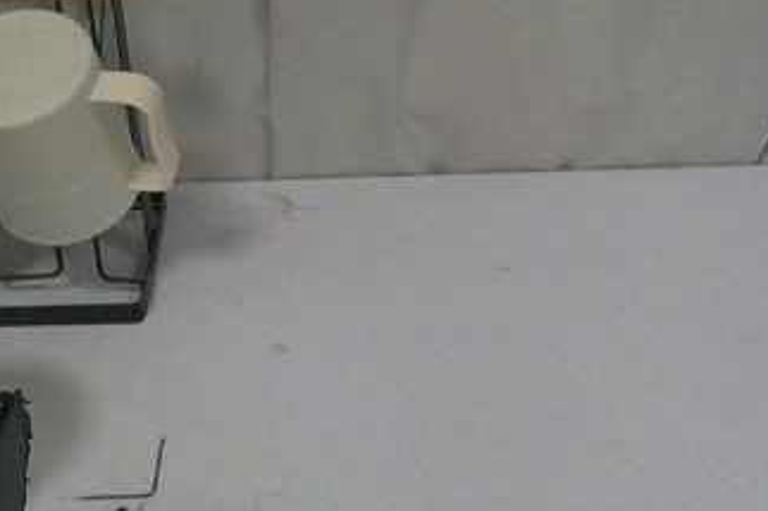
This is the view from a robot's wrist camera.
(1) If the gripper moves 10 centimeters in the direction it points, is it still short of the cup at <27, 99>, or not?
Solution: yes
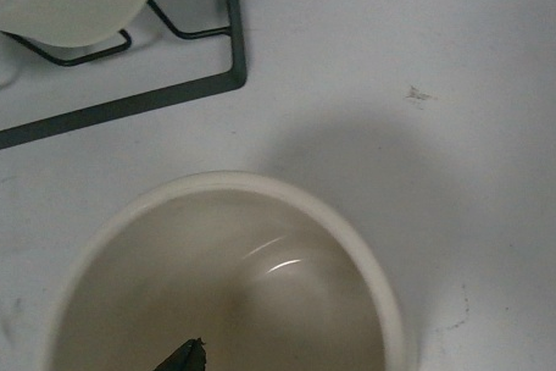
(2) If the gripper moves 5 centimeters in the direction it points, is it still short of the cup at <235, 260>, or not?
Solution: yes
